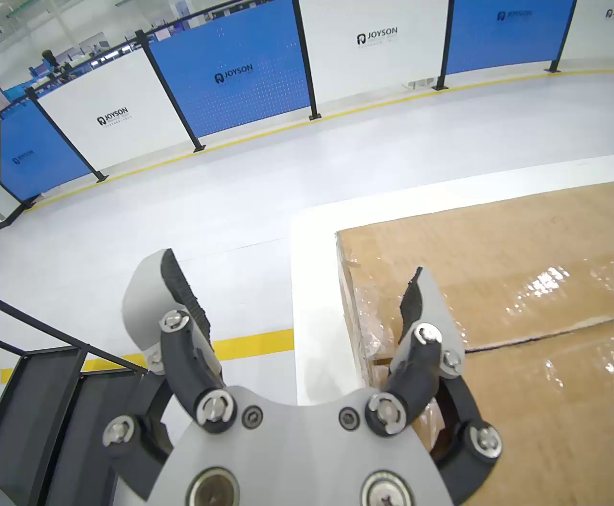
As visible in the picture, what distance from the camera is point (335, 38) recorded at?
2076mm

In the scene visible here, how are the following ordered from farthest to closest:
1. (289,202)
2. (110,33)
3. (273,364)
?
(110,33)
(289,202)
(273,364)

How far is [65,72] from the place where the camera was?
6.640ft

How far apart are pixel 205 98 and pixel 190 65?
0.30 meters

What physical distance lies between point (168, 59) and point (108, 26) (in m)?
1.94

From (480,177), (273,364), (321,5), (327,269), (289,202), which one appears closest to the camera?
(327,269)

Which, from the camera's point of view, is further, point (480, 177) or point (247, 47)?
point (247, 47)

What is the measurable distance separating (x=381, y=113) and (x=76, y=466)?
324.1 centimetres

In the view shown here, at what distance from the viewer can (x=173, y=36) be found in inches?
77.00

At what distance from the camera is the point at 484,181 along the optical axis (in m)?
0.43

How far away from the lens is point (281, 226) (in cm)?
150.3

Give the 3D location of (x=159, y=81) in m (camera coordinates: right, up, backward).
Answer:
(-1.401, 1.778, -2.195)

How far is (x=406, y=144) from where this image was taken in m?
1.82

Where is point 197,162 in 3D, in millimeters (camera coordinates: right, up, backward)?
(-1092, 1034, -2463)

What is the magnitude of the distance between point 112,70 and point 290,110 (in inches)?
71.38

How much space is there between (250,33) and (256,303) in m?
2.46

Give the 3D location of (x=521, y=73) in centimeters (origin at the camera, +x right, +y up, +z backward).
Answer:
(256.6, 212.2, -232.2)

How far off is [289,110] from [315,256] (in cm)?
267.5

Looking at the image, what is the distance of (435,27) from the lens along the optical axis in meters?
2.02

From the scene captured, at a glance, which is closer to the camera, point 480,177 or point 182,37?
point 480,177

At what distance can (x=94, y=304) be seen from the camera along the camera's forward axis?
1377mm

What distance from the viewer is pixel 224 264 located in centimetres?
138.3

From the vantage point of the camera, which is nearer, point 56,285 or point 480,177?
point 480,177
